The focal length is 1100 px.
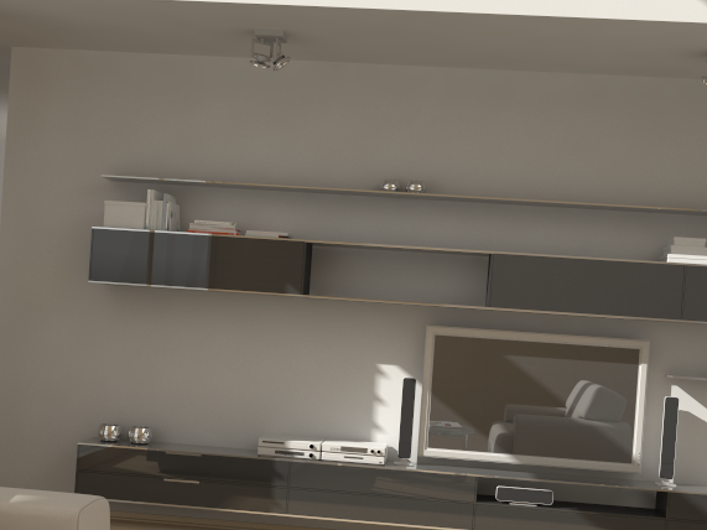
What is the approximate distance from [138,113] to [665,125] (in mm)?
2987

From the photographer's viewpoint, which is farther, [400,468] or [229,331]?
[229,331]

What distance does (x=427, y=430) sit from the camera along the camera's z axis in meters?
6.09

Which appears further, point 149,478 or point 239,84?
point 239,84

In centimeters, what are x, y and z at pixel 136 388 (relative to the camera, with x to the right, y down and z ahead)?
(-126, 71, 632)

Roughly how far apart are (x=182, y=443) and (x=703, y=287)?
301 centimetres

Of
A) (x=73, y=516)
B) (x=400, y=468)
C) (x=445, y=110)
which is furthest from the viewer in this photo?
(x=445, y=110)

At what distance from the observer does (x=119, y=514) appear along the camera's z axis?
6.28m

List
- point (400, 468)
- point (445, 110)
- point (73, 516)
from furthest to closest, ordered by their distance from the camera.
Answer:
1. point (445, 110)
2. point (400, 468)
3. point (73, 516)

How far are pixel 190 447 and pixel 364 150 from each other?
1952 millimetres

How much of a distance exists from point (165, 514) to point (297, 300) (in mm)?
1459

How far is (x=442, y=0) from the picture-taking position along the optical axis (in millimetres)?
5190

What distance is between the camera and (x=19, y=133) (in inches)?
254

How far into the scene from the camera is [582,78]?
6220 mm

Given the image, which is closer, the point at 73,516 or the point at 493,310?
the point at 73,516

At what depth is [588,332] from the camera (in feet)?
20.1

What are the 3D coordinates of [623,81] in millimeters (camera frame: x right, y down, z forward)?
(1500, -1018, 6201)

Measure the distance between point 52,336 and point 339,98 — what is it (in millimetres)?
2160

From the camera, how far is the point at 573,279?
19.2 ft

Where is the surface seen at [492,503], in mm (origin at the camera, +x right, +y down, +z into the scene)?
(745, 1280, 5842)

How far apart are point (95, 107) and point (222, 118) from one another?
75 centimetres

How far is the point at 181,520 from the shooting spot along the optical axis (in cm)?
624

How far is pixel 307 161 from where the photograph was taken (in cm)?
631
